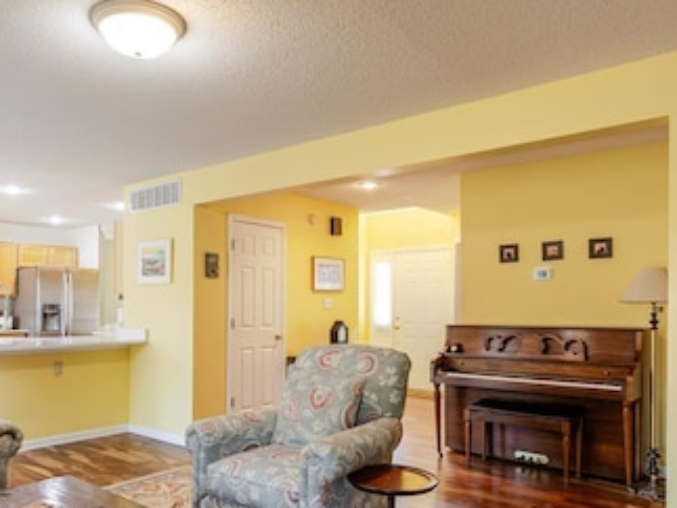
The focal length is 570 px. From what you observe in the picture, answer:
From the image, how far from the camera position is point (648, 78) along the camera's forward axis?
9.66 feet

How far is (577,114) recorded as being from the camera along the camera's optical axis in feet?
10.2

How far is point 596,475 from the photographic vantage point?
4.04m

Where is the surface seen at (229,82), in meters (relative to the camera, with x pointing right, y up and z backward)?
(-0.59, 0.89, -3.04)

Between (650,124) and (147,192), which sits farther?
(147,192)

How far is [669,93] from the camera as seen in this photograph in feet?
9.48

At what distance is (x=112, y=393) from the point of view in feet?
16.3

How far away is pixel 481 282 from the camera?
491 centimetres

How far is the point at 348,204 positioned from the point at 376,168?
8.95ft

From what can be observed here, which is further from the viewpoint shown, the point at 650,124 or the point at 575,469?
the point at 575,469

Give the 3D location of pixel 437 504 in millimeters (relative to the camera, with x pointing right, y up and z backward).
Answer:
(574, -1509, -3352)

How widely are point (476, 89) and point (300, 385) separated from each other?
1838 mm

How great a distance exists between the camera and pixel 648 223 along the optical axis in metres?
4.31

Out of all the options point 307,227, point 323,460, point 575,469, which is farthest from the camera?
point 307,227

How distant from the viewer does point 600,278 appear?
446 cm

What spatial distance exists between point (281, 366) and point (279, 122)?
9.27ft

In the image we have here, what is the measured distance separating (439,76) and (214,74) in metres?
1.14

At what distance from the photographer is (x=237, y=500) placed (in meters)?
2.38

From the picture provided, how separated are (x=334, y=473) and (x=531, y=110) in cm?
219

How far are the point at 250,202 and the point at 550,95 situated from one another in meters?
2.87

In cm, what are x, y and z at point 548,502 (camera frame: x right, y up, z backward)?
(125, -152, -348)

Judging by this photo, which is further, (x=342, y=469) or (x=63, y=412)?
(x=63, y=412)

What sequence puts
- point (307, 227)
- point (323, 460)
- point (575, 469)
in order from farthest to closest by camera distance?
point (307, 227) → point (575, 469) → point (323, 460)
